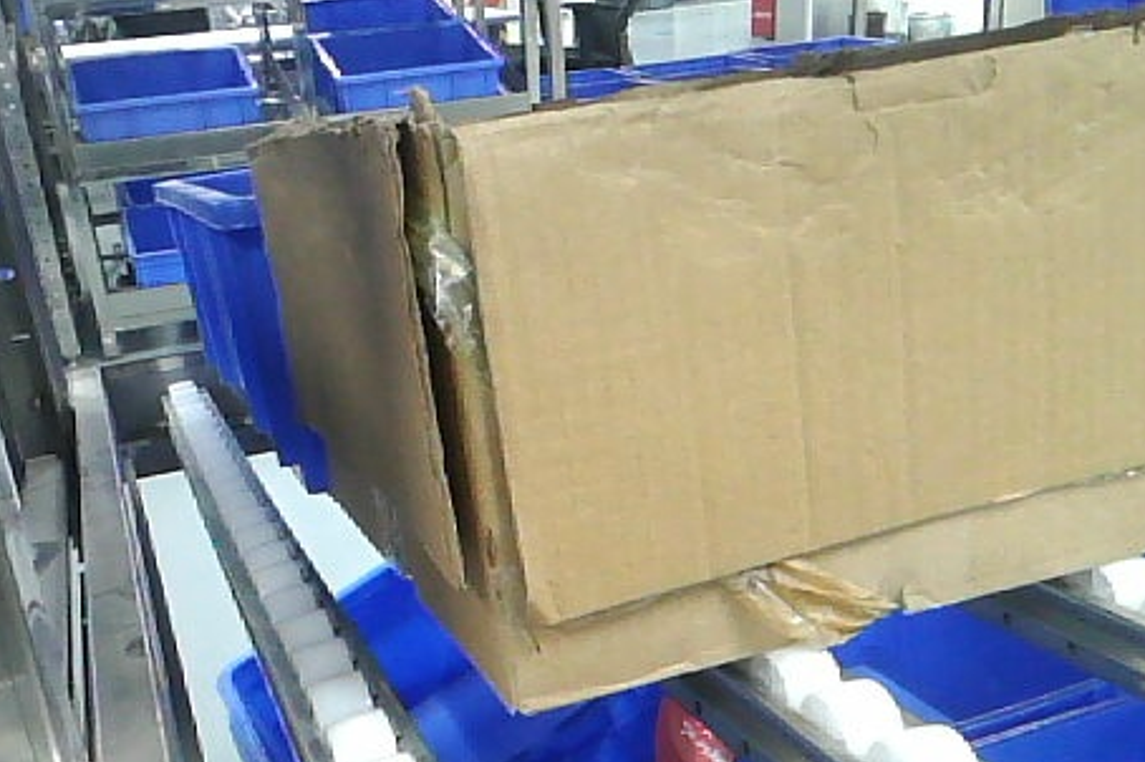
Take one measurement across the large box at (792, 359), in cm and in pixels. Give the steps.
Actual size: about 18.9 cm
Opposite edges: (757, 74), (828, 640)
Apparent size = sqrt((828 - 757)^2 + (640 - 74)^2) = 570 px
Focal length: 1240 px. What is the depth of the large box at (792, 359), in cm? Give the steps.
Depth = focal length * actual size / apparent size = 1240 * 18.9 / 570 = 41.1 cm
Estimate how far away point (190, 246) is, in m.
0.95
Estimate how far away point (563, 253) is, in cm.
36.7
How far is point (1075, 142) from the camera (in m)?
0.41
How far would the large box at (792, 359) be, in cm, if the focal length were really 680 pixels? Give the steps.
Depth = focal length * actual size / apparent size = 680 * 18.9 / 570 = 22.5 cm
